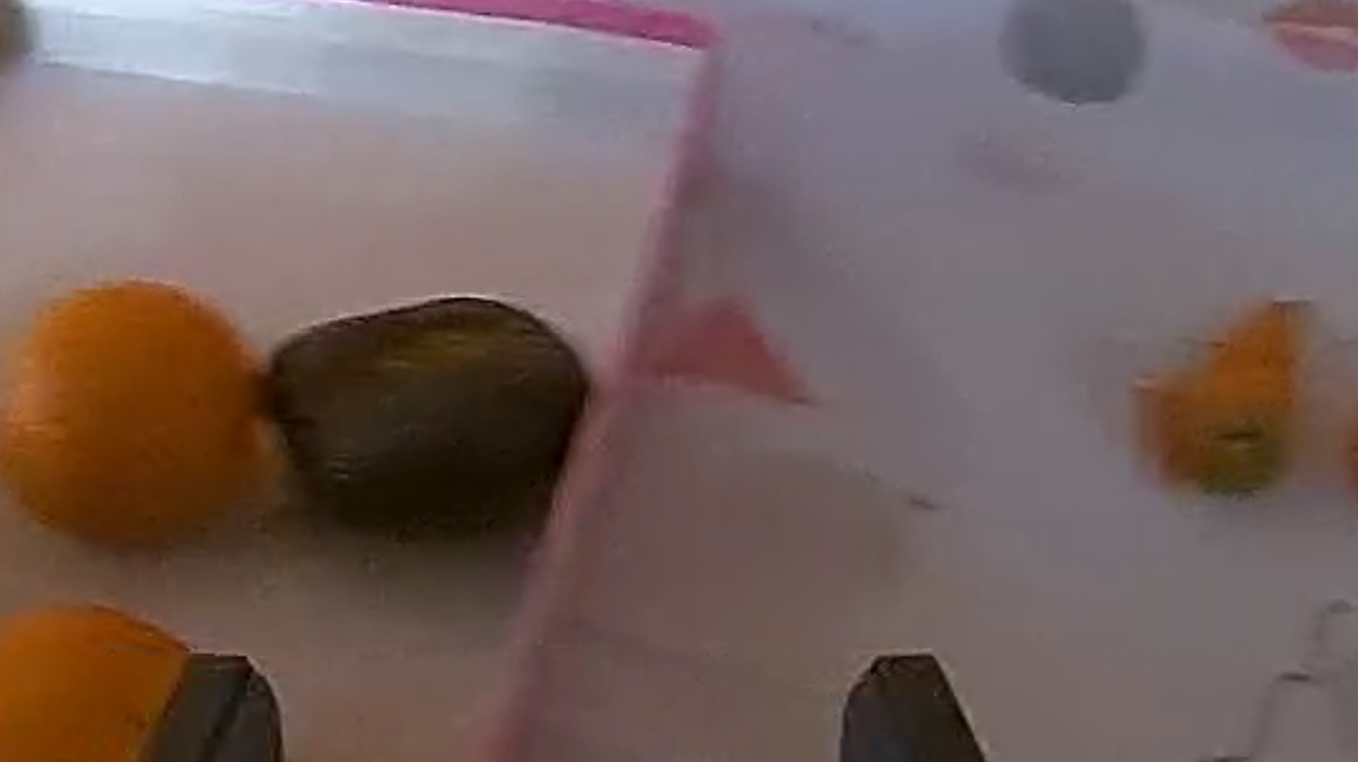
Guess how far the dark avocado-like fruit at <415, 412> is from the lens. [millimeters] 214 mm
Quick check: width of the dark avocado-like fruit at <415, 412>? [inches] 1.7 in
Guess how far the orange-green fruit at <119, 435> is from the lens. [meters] 0.208 m
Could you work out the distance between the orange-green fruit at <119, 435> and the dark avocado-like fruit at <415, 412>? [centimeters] 4.1 cm
